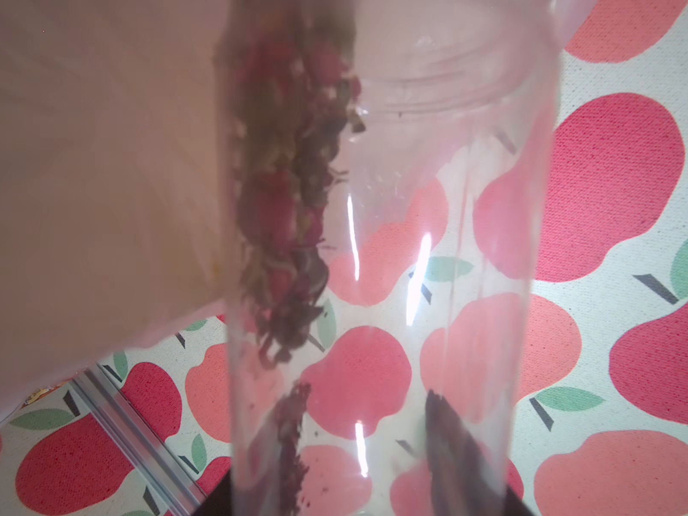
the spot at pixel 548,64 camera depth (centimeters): 25.9
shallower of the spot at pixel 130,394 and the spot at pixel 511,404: spot at pixel 511,404
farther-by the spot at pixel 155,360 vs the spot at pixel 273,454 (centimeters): 45.6
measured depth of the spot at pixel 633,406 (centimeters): 31.9
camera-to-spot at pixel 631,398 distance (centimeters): 31.7
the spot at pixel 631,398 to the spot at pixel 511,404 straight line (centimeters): 12.6
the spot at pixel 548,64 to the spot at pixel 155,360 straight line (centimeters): 67.9
